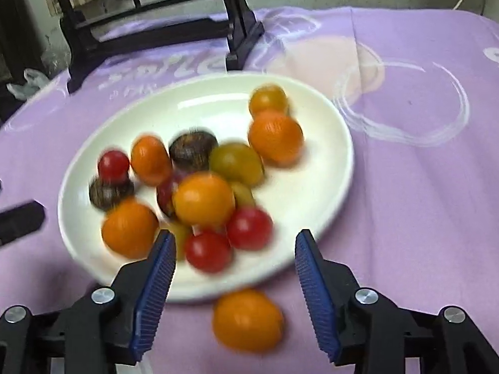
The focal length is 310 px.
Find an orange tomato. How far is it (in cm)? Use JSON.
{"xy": [152, 164], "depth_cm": 24.9}
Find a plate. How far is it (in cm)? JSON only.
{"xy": [303, 196], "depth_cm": 22.7}
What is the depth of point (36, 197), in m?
0.311
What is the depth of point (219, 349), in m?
0.161
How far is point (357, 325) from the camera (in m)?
0.068
